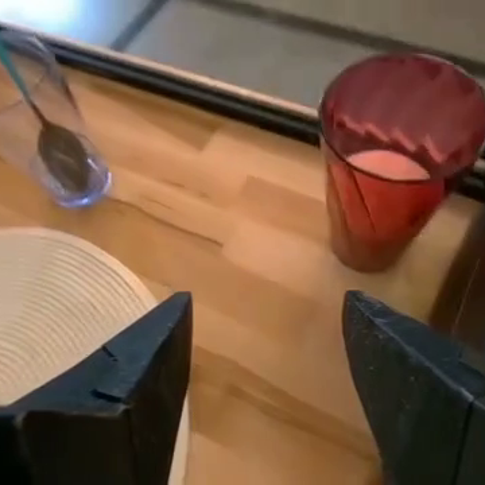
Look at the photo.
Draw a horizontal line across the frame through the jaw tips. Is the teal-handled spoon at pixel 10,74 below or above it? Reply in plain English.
In the frame, the teal-handled spoon at pixel 10,74 is above the jaw tips.
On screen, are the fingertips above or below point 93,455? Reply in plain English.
The fingertips appear above point 93,455 in the picture.
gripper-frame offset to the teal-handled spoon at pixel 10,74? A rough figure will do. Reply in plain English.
My fingers reach the teal-handled spoon at pixel 10,74 once I move 188 mm to the left, 59 mm up and 262 mm forward.
